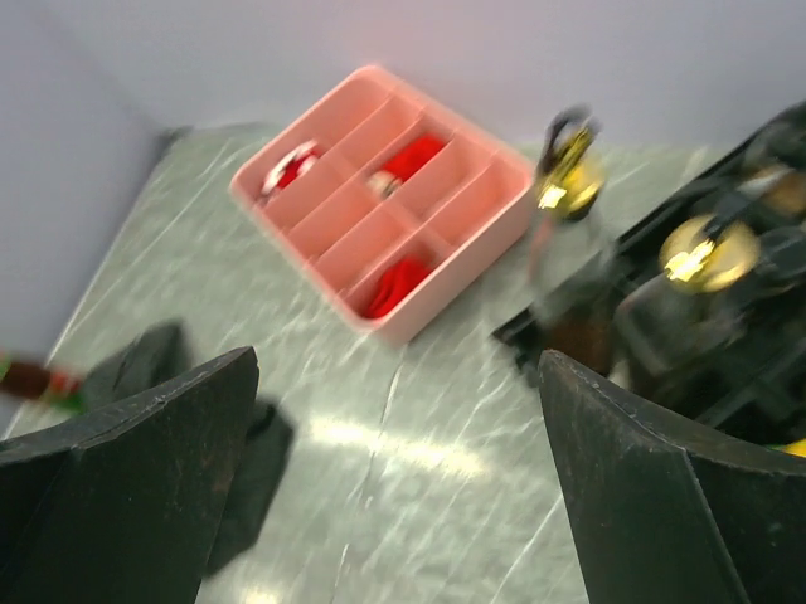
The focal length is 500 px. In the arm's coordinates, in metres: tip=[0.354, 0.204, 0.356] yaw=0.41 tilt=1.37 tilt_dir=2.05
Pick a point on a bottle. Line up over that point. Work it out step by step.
Bottle: at (572, 252)
Spot straight below the gripper: (524, 493)
Offset right in the picture ≈ 0.063 m
Offset up in the picture ≈ 0.117 m
Picture right, in the arm's axes = (cos(yaw), sin(yaw)) = (cos(0.41), sin(0.41)) = (0.917, 0.399)
Picture up, in the arm's axes = (-sin(yaw), cos(yaw)) = (-0.399, 0.917)
Move = offset right × picture right + offset up × picture up = 0.063 × (0.917, 0.399) + 0.117 × (-0.399, 0.917) = (0.011, 0.132) m
Goal = tip + move = (0.354, 0.204) + (0.011, 0.132) = (0.365, 0.336) m
Length of the move = √(0.011² + 0.132²) = 0.132 m
Lined up before the move (within 0.02 m)? 0.132 ≥ 0.02, so no
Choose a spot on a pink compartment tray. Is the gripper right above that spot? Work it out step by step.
Pink compartment tray: at (455, 217)
Spot straight below the gripper: (524, 493)
Offset right in the picture ≈ -0.043 m
Offset up in the picture ≈ 0.280 m
Picture right, in the arm's axes = (cos(yaw), sin(yaw)) = (cos(0.41), sin(0.41)) = (0.917, 0.399)
Picture up, in the arm's axes = (-sin(yaw), cos(yaw)) = (-0.399, 0.917)
Move = offset right × picture right + offset up × picture up = -0.043 × (0.917, 0.399) + 0.280 × (-0.399, 0.917) = (-0.151, 0.240) m
Goal = tip + move = (0.354, 0.204) + (-0.151, 0.240) = (0.203, 0.444) m
Length of the move = √((-0.151)² + 0.240²) = 0.284 m
Lined up (within 0.02 m)? 0.284 ≥ 0.02, so no
